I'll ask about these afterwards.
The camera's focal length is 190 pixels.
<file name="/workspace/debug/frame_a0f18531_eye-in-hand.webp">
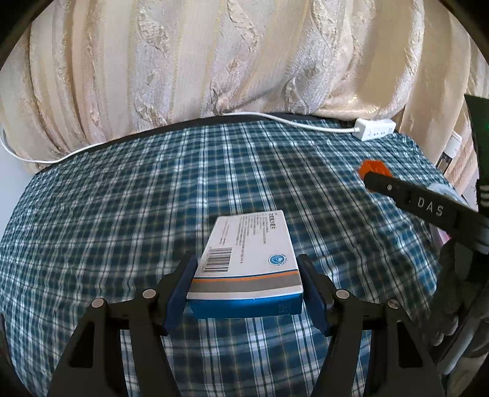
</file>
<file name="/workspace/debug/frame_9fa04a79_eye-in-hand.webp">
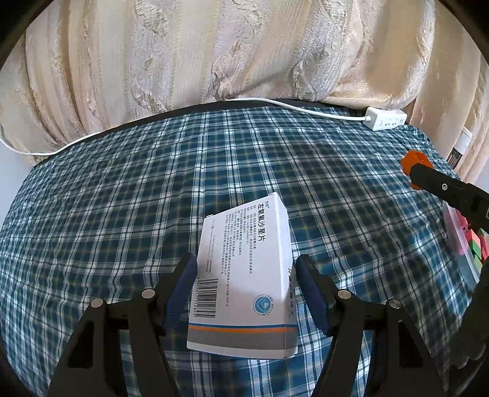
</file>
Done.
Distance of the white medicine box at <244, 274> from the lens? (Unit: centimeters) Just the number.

10.1

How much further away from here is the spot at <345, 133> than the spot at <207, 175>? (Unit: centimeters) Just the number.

7.2

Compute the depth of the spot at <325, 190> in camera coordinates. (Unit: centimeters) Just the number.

19.2

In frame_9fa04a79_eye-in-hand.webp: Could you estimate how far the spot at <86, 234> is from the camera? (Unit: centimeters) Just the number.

15.6

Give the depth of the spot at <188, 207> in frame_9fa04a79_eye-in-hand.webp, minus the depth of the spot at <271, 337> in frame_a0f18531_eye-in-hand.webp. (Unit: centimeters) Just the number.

5.7

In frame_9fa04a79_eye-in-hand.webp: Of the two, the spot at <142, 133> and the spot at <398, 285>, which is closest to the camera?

spot at <398, 285>

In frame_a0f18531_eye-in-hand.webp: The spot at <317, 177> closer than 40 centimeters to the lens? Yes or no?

yes

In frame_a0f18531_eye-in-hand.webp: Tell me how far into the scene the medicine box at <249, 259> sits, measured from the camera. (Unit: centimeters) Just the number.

11.3

